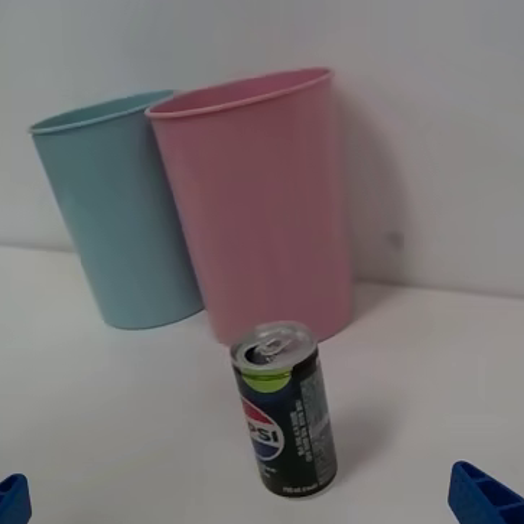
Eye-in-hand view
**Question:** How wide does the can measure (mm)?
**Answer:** Something like 49mm.

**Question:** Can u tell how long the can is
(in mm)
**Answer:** Maybe 112mm.

